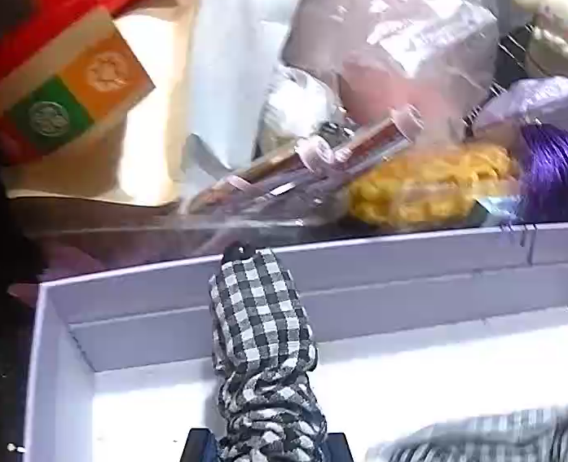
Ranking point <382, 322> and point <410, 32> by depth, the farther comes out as point <382, 322>.
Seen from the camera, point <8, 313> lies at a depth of 174 mm.
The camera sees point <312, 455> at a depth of 96 mm.
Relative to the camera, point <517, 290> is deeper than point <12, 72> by 63 mm.
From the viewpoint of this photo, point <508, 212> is 169 mm away.
